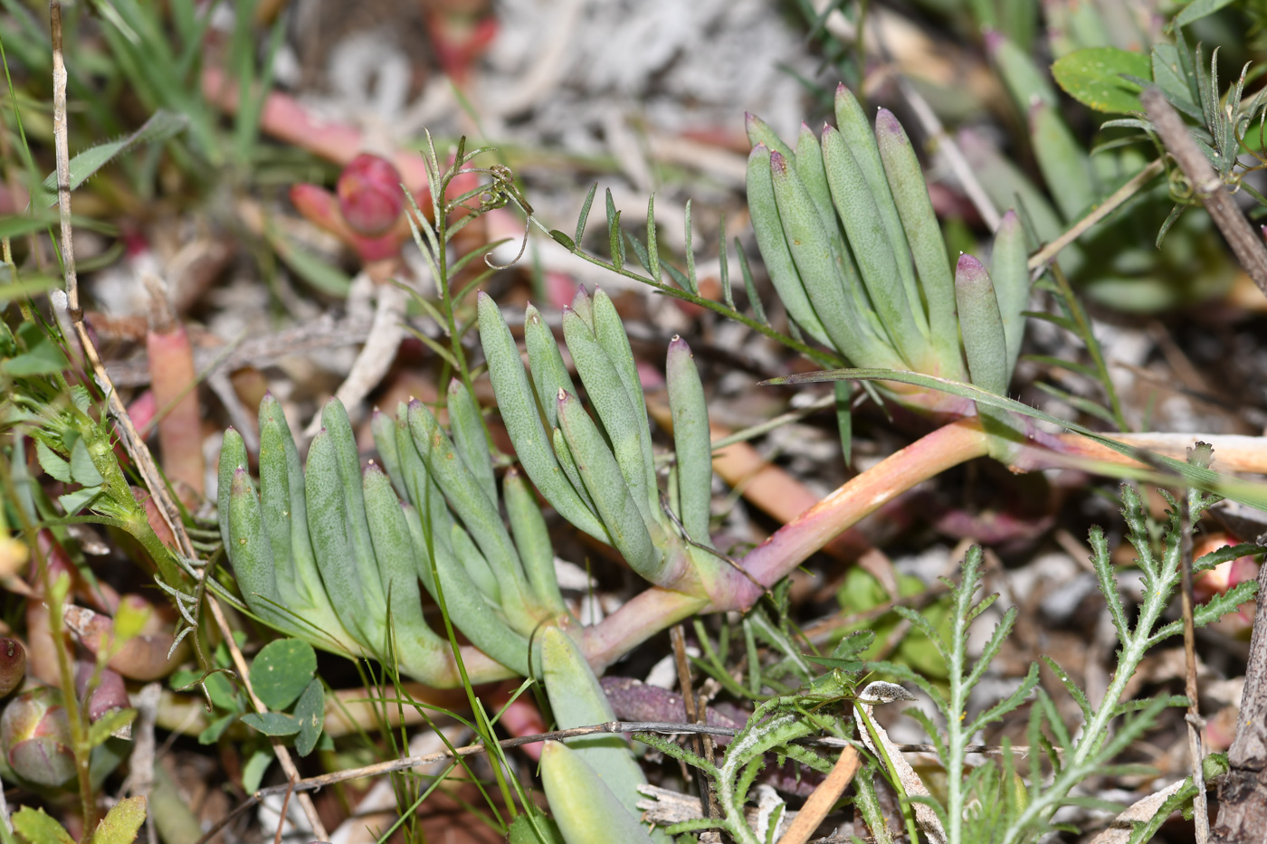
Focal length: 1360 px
The longest visible dimension of the succulent leaf rosette at <882, 259> is 5 cm.
Along its longest axis, the fleshy cylindrical leaf at <921, 241> measures 4 cm.
